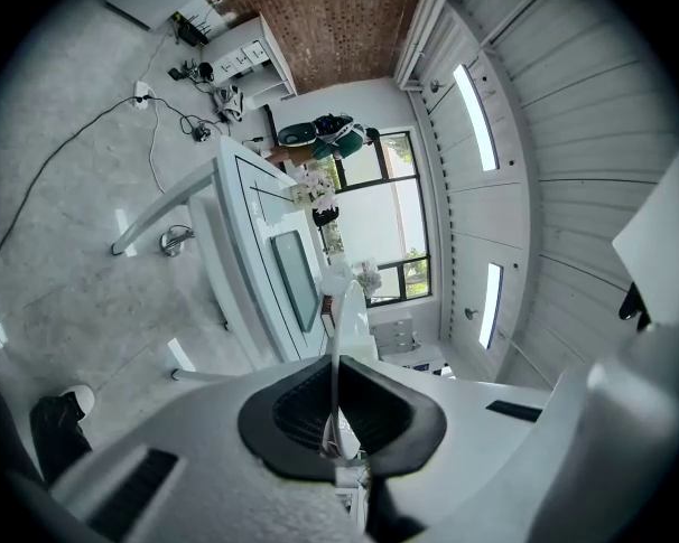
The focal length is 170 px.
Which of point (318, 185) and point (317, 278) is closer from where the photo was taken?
point (318, 185)

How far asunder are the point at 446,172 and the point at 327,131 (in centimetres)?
229.8

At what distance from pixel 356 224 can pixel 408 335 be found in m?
2.591

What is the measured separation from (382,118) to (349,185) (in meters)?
1.493

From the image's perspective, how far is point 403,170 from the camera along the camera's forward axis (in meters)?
3.065

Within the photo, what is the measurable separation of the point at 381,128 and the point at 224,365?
13.345 ft

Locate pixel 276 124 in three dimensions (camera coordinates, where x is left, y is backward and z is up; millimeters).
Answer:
(1212, -2550, 2872)

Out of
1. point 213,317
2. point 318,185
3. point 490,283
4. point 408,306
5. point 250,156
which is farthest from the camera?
point 408,306

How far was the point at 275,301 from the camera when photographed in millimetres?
419

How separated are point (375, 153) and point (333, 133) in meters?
1.660

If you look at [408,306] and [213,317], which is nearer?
[213,317]

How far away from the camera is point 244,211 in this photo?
0.351m

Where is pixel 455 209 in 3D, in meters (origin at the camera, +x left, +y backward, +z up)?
(-2.128, -2.662, 1.130)

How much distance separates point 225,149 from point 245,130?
242.6 centimetres

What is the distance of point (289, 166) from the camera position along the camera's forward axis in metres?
2.802

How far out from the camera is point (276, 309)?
0.414 meters

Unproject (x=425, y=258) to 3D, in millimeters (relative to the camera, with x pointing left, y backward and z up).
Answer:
(-1933, -3580, 305)

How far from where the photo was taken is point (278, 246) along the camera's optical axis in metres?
0.492

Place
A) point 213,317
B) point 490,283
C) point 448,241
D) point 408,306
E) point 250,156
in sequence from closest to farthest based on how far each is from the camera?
point 250,156 → point 213,317 → point 490,283 → point 448,241 → point 408,306

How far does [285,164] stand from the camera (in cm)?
278.7

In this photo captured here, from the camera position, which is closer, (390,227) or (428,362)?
(390,227)

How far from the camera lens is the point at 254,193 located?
0.407 meters

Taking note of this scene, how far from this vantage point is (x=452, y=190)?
259.8 cm
